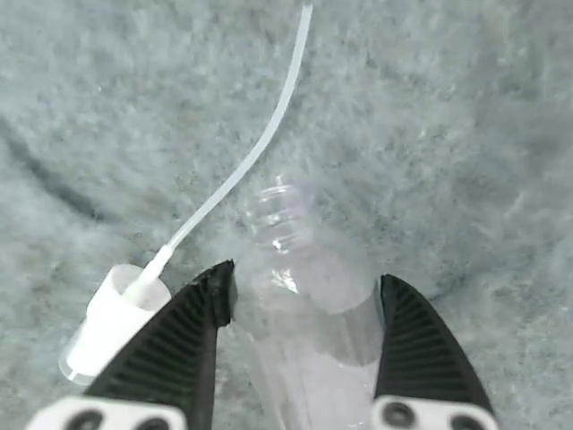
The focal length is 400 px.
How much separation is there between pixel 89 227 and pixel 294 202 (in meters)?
0.07

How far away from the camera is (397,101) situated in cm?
14.8

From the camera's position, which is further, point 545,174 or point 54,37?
point 545,174

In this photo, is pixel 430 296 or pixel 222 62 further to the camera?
pixel 430 296

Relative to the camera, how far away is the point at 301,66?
0.14 m

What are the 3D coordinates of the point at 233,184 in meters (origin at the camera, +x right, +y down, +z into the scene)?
(-0.023, -0.011, 0.147)

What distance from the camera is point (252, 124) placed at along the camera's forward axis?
0.471 feet

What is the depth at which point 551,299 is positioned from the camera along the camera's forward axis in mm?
174

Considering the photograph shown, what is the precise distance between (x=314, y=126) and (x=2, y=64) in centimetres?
10.5

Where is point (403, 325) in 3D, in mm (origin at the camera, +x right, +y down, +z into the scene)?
(28, 29, 105)

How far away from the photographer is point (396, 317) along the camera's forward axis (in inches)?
4.29

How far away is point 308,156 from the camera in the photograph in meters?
0.15

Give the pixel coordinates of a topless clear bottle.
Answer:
(282, 229)

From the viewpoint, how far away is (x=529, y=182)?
0.528 ft

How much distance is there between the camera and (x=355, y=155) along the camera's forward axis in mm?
150

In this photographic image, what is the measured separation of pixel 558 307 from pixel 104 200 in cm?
19.0

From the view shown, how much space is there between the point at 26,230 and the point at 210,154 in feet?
0.23
